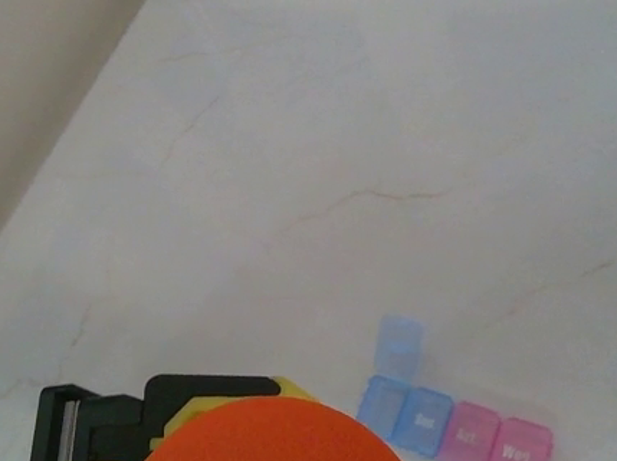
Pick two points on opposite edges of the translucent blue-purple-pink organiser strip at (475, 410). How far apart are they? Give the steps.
True span ~ 11.2 cm
Opposite edges: (377, 371), (552, 441)
Apparent span = sqrt((552 - 377)**2 + (441 - 371)**2) = 188 px
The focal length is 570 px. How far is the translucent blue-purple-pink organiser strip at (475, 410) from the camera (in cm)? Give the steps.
Distance from the camera = focal length * true span / apparent span = 570 * 11.2 / 188 = 34.0 cm
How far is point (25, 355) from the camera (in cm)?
55.8
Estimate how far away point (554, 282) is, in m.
0.371
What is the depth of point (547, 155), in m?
0.407
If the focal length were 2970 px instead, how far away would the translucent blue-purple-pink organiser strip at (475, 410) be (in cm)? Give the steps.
Distance from the camera = focal length * true span / apparent span = 2970 * 11.2 / 188 = 176.9 cm
